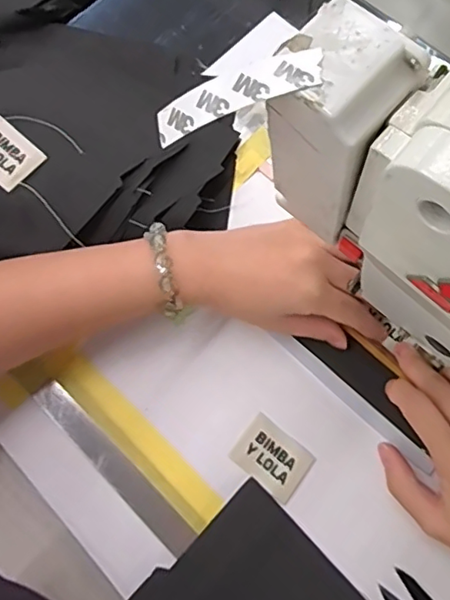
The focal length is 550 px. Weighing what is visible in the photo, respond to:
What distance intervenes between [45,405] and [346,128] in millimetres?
315

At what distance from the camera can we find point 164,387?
0.416 m

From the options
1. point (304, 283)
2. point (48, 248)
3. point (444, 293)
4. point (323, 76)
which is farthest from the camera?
point (48, 248)

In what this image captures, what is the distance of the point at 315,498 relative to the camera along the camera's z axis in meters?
0.388

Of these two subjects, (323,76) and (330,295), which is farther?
(330,295)

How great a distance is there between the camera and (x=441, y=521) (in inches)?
13.78

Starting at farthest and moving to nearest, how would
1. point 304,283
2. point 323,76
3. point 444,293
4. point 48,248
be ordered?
1. point 48,248
2. point 304,283
3. point 444,293
4. point 323,76

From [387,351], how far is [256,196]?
0.156 m

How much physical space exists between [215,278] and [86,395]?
13.3 centimetres

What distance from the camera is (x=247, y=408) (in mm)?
403

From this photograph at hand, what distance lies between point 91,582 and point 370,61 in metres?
0.382

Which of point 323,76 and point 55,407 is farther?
point 55,407

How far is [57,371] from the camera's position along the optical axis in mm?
422

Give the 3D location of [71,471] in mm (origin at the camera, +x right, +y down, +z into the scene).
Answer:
(-98, 107, 408)

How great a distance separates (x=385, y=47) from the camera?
0.584 ft

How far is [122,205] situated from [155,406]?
0.142 meters

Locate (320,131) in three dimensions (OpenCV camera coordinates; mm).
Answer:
(34, -59, 185)

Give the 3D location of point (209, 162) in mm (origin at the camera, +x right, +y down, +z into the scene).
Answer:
(-12, -108, 423)

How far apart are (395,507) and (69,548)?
22.0 cm

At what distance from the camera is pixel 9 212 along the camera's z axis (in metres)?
0.389

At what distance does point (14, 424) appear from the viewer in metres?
0.419

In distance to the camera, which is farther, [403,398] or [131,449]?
[131,449]

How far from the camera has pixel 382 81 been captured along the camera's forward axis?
178 mm
